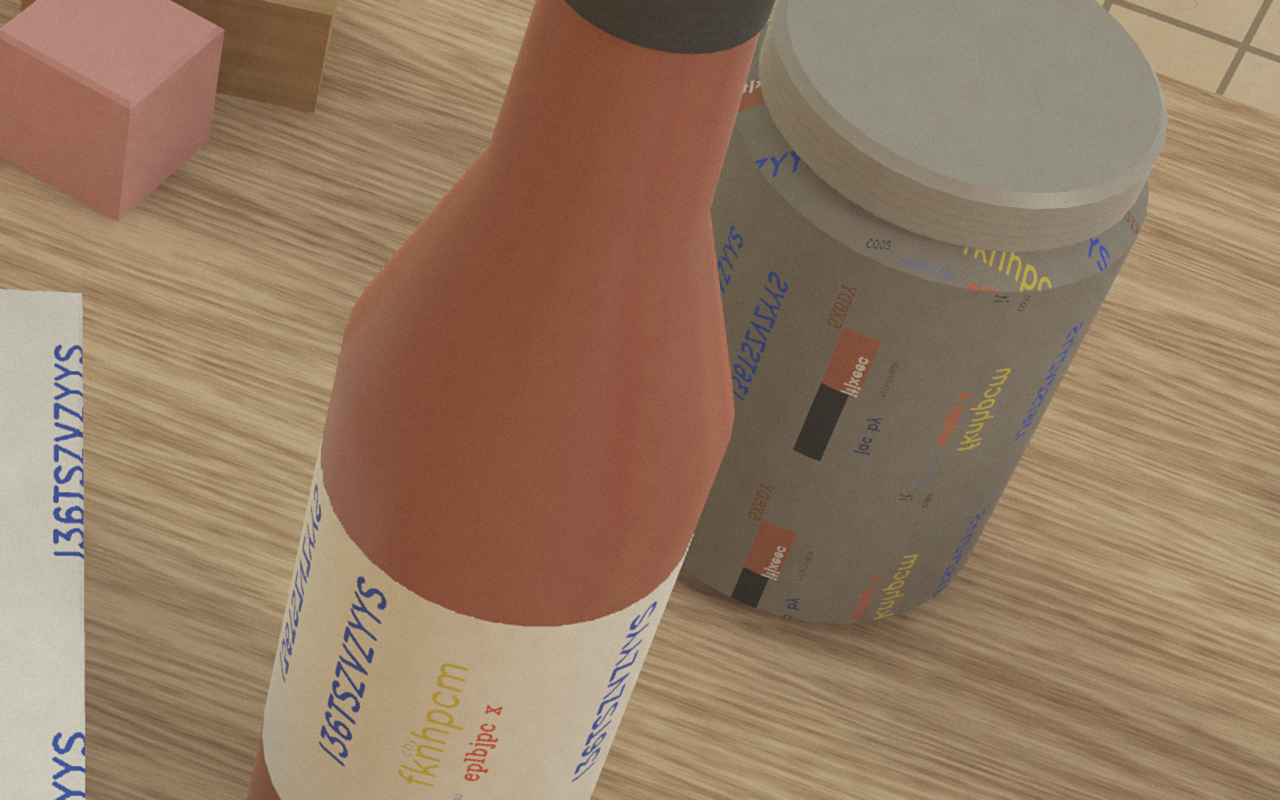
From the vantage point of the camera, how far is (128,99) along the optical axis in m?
0.537

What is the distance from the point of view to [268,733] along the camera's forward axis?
0.425 meters

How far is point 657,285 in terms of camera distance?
1.099 feet

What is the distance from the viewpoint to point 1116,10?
889mm

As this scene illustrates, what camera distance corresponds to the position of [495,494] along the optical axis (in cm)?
34.6

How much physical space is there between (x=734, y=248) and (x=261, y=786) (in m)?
0.135

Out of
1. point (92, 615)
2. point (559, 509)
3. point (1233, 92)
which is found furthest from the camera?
point (1233, 92)

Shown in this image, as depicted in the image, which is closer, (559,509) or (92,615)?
(559,509)

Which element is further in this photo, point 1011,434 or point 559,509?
point 1011,434

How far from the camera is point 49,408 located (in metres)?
0.444

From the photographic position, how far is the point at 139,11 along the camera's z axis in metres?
0.557

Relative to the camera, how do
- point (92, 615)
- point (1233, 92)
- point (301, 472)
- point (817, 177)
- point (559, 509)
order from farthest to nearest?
point (1233, 92) > point (301, 472) > point (92, 615) > point (817, 177) > point (559, 509)

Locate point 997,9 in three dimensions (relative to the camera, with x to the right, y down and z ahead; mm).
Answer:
(69, -76, 476)

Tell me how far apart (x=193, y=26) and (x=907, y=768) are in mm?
230

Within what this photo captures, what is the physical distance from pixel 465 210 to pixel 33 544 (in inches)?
4.98

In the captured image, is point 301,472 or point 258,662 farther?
point 301,472

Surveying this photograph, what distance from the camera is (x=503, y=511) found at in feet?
1.140

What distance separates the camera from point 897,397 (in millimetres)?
472

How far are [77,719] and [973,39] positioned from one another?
20.8cm

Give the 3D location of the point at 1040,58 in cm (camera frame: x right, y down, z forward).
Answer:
(7.6, -6.5, 46.9)

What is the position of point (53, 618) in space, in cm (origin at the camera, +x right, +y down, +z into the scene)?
(-9.9, 3.7, 41.3)

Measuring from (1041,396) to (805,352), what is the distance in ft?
0.174

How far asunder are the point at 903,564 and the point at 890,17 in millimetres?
117
